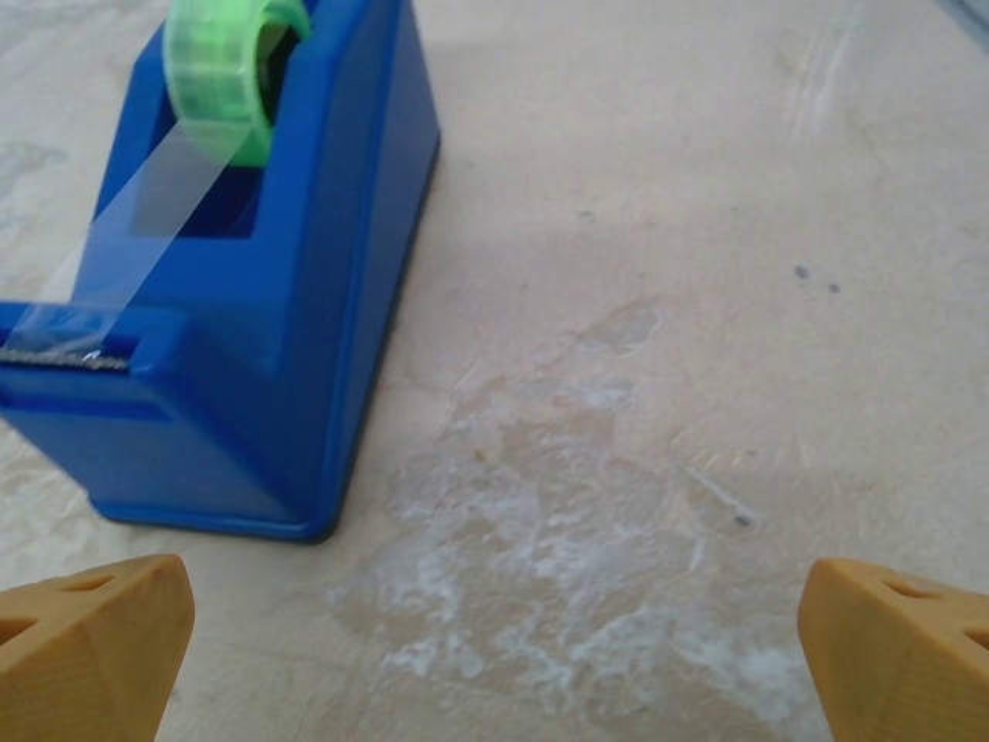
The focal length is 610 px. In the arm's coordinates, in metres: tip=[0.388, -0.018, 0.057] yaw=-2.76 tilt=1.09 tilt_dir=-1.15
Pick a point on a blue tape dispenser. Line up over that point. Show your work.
Blue tape dispenser: at (249, 296)
Going straight down, the gripper lands at: (510, 645)
Offset right in the image ~ -0.050 m
Offset up in the image ~ 0.057 m
Image right, in the arm's axes = (cos(yaw), sin(yaw)) = (cos(-2.76), sin(-2.76)) = (-0.928, -0.372)
Image up, in the arm's axes = (-sin(yaw), cos(yaw)) = (0.372, -0.928)
Move = offset right * image right + offset up * image up = -0.050 * (-0.928, -0.372) + 0.057 * (0.372, -0.928) = (0.068, -0.034) m
New position = tip + move = (0.388, -0.018) + (0.068, -0.034) = (0.456, -0.052) m
Distance to move = sqrt(0.068**2 + (-0.034)**2) = 0.076 m
Lined up before the move (within 0.02 m)? 0.076 >= 0.02, so no
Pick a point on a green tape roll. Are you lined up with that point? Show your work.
Green tape roll: at (234, 53)
Going straight down, the gripper lands at: (510, 645)
Offset right in the image ~ -0.054 m
Offset up in the image ~ 0.104 m
Image right, in the arm's axes = (cos(yaw), sin(yaw)) = (cos(-2.76), sin(-2.76)) = (-0.928, -0.372)
Image up, in the arm's axes = (-sin(yaw), cos(yaw)) = (0.372, -0.928)
Move = offset right * image right + offset up * image up = -0.054 * (-0.928, -0.372) + 0.104 * (0.372, -0.928) = (0.089, -0.076) m
New position = tip + move = (0.388, -0.018) + (0.089, -0.076) = (0.477, -0.094) m
Distance to move = sqrt(0.089**2 + (-0.076)**2) = 0.117 m
Lined up (within 0.02 m)? 0.117 >= 0.02, so no
